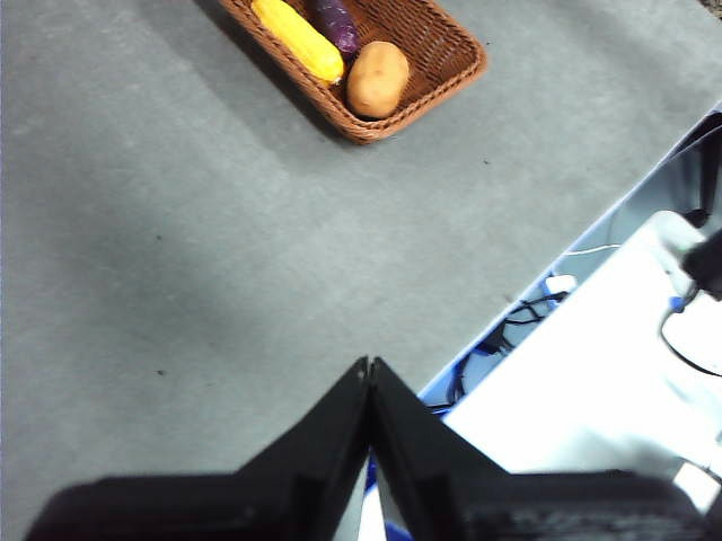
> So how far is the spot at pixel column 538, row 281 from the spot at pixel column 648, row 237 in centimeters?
15.3
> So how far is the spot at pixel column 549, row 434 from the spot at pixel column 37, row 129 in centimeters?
54.1
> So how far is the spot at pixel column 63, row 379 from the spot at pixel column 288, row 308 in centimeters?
17.8
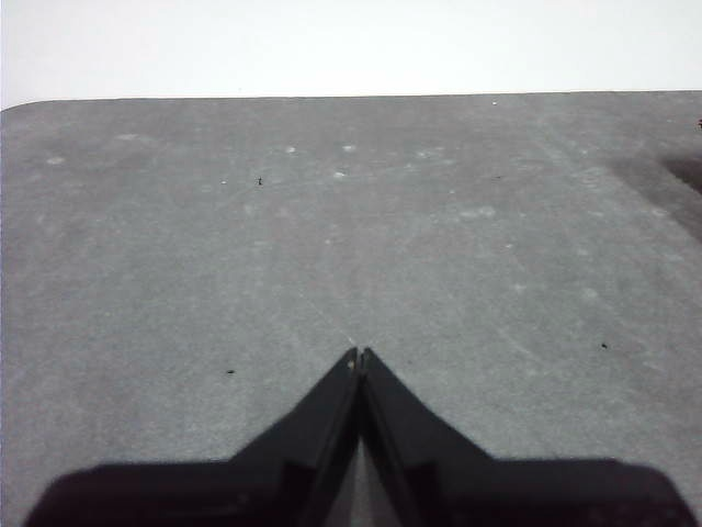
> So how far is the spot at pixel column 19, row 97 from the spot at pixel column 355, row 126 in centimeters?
45.6
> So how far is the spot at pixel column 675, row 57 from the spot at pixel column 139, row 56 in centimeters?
74.2
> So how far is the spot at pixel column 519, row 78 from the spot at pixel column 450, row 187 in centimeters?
34.0
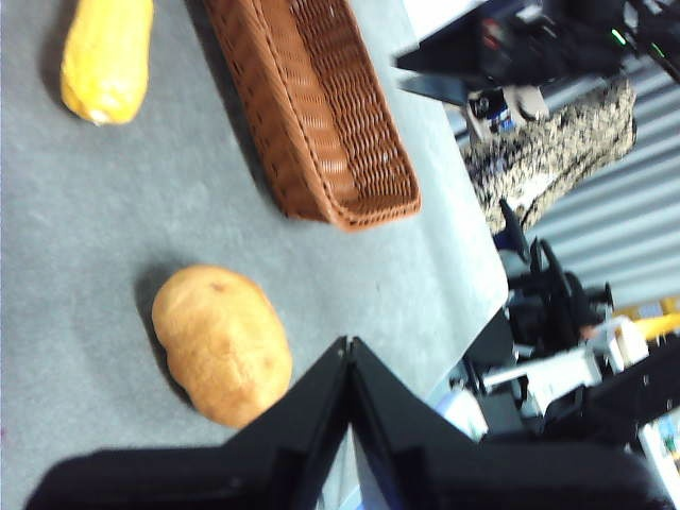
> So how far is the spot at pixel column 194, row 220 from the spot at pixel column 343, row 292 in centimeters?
16.0
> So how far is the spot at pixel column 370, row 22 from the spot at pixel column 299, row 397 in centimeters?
74.9
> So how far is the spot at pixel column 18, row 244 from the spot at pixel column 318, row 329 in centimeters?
21.4
